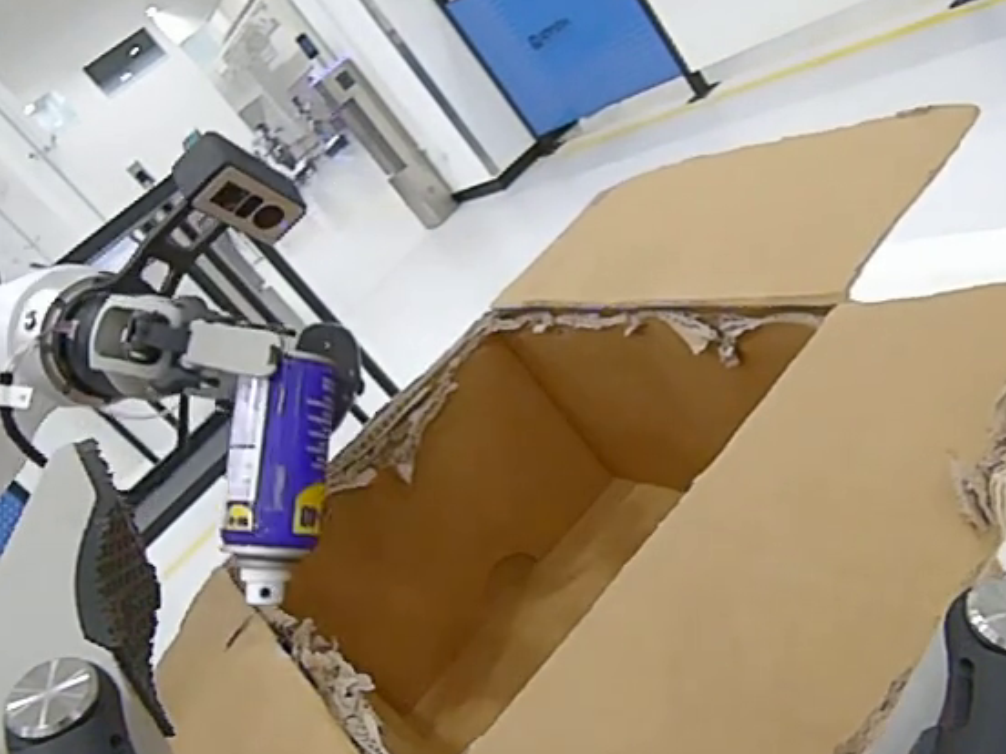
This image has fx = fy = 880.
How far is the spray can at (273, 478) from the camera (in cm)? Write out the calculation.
Physical span ~ 12.1 cm
Opposite edges: (247, 598), (302, 349)
Span in pixels = sqrt((302 - 247)**2 + (598 - 349)**2) = 255 px
Depth = focal length * physical span / span in pixels = 880 * 12.1 / 255 = 41.8 cm
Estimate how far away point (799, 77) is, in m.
3.60
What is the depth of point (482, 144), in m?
4.90
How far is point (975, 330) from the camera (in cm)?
26.1
